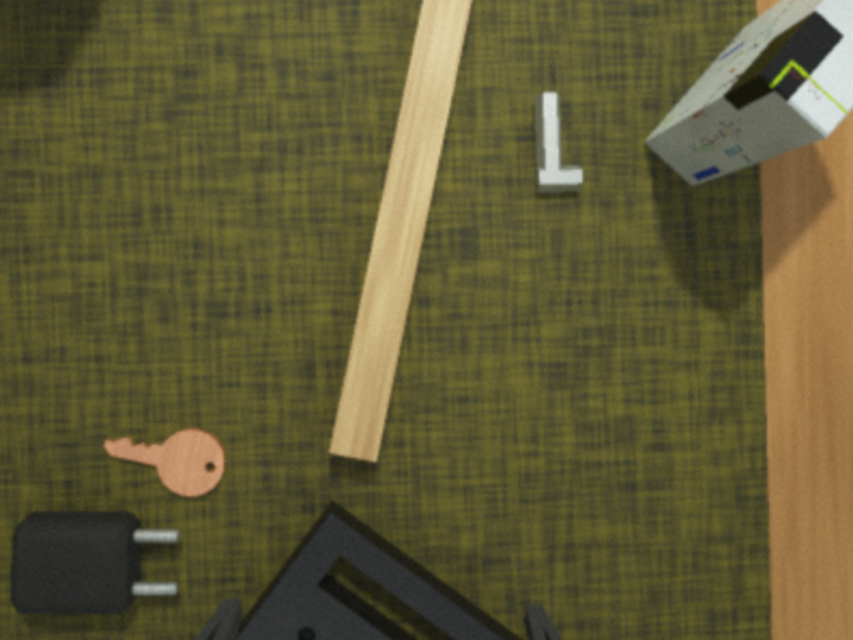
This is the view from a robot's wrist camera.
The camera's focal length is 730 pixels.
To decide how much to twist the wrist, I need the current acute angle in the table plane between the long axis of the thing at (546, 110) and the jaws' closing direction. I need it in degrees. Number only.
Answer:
87
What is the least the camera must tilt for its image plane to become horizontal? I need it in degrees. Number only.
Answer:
4
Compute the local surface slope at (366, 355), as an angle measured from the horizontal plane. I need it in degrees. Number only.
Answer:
0
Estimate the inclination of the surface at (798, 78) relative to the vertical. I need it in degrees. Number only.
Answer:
90
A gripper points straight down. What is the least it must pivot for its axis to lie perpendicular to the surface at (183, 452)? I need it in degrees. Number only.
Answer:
0
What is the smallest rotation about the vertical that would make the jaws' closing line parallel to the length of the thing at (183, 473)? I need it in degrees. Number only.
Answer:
8
